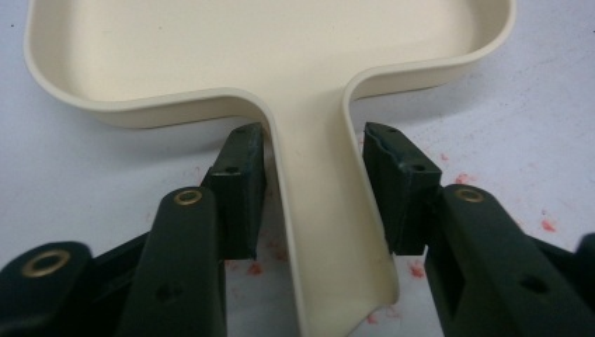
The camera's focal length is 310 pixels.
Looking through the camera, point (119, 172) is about 107 mm away.
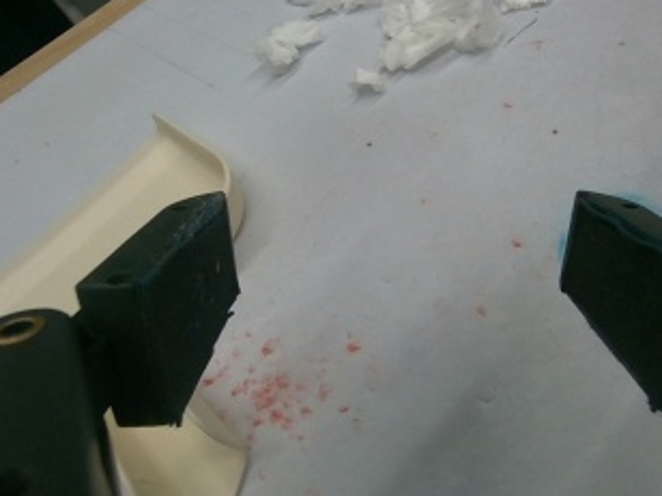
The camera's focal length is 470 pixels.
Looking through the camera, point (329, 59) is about 260 mm away.
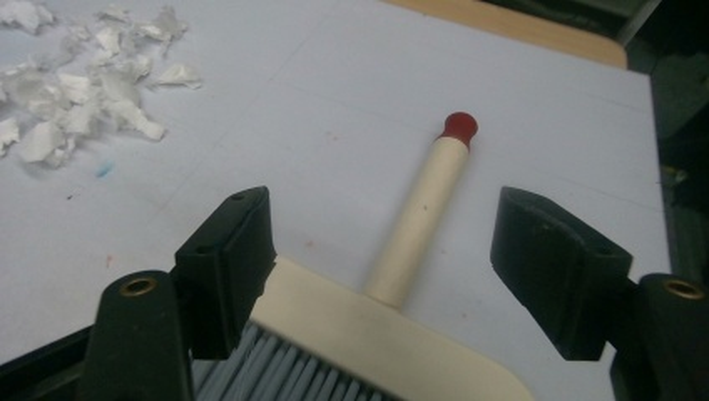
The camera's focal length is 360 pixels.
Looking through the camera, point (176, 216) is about 199 mm away.
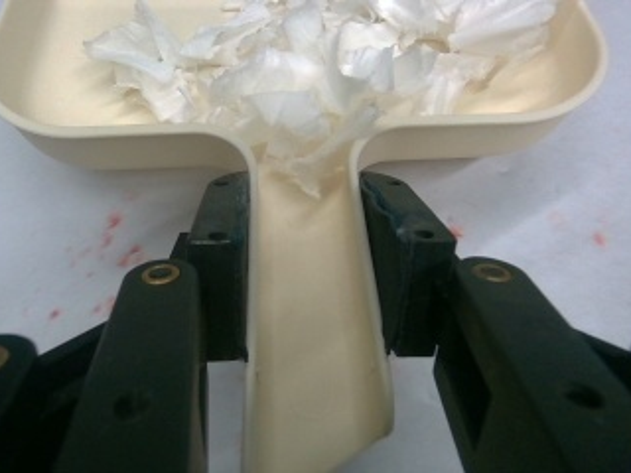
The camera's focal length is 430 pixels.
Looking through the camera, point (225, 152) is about 97 mm away.
